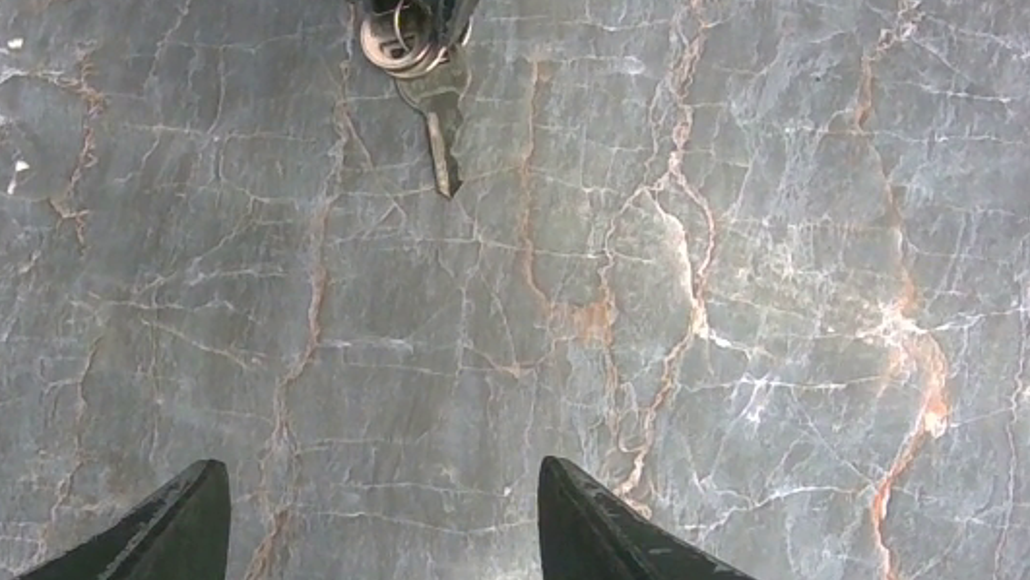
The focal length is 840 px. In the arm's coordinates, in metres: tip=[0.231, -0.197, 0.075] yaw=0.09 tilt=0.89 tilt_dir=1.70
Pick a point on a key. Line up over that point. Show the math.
Key: pixel (431, 90)
Going straight down, the gripper lands at: (395, 446)
Error right in the picture ~ 0.010 m
Error up in the picture ~ 0.090 m
Picture right, in the arm's axes = (cos(yaw), sin(yaw)) = (cos(0.09), sin(0.09)) = (0.996, 0.090)
Picture up, in the arm's axes = (-sin(yaw), cos(yaw)) = (-0.090, 0.996)
Move = error right * picture right + error up * picture up = 0.010 * (0.996, 0.090) + 0.090 * (-0.090, 0.996) = (0.002, 0.091) m
New position = tip + move = (0.231, -0.197) + (0.002, 0.091) = (0.233, -0.106) m
Length of the move = sqrt(0.002**2 + 0.091**2) = 0.091 m
Lined up before the move (within 0.02 m)? 0.091 >= 0.02, so no
